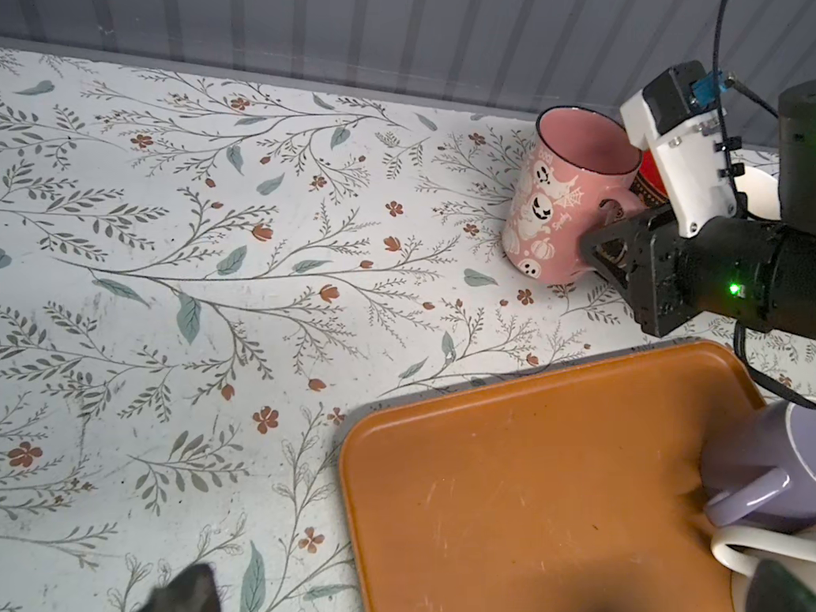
Operator: To put the pink mug where the handle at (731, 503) is, should it go right or left in the photo?
Robot: Right.
Operator: Direction in the image for moving the pink mug to the handle? Answer up or down.
Robot: Down.
